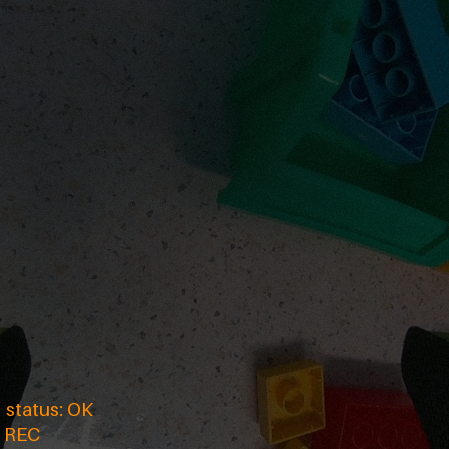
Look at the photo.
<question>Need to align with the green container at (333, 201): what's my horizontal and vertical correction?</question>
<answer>4.8 centimetres to the right, 0.0 centimetres up.</answer>
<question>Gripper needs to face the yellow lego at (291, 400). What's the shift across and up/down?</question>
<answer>3.7 centimetres to the right, 9.7 centimetres down.</answer>
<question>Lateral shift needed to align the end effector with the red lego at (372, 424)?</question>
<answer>7.8 centimetres to the right.</answer>
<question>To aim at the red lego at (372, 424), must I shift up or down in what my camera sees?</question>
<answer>Down.</answer>
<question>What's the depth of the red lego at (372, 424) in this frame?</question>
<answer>19.2 centimetres.</answer>
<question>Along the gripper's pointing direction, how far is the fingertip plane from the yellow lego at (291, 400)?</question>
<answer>5.9 centimetres.</answer>
